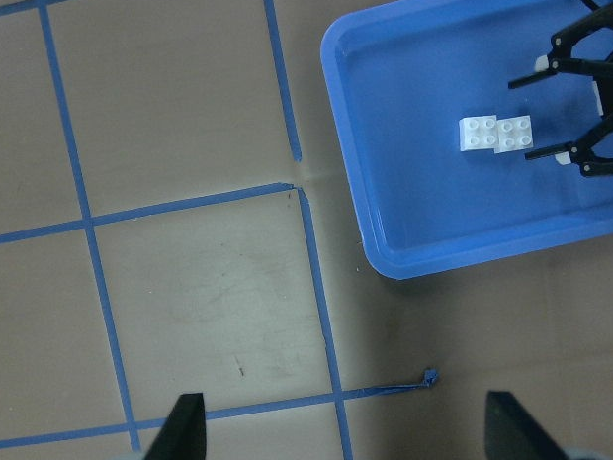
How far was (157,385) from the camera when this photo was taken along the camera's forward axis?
523 mm

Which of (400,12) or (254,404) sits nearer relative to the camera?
(400,12)

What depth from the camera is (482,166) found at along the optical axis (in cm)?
47.6

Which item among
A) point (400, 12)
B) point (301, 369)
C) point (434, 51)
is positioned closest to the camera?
point (400, 12)

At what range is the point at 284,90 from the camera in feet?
1.589

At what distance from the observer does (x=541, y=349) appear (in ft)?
1.604

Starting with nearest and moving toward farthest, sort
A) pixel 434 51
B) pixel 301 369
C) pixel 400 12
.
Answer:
pixel 400 12 → pixel 434 51 → pixel 301 369

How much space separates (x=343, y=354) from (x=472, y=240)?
0.185 metres

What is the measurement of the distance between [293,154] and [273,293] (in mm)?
152

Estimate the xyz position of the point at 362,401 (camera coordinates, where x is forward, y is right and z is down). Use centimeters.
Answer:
(50.8, 6.2, 19.0)

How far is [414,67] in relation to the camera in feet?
1.549

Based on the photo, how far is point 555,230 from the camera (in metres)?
0.450

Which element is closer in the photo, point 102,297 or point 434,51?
point 434,51

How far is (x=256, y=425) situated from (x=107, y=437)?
0.176 meters

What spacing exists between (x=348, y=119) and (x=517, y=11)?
205mm

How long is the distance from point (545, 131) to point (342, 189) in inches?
8.51

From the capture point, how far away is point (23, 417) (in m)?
0.537

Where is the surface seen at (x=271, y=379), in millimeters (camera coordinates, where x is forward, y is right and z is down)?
(513, -39, 167)

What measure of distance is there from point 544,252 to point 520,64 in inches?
7.70

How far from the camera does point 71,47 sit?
496 mm

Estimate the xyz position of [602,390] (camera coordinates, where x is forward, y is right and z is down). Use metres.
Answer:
(0.488, 0.319, 0.173)

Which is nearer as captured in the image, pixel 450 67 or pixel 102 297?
pixel 450 67

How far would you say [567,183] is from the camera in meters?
0.471
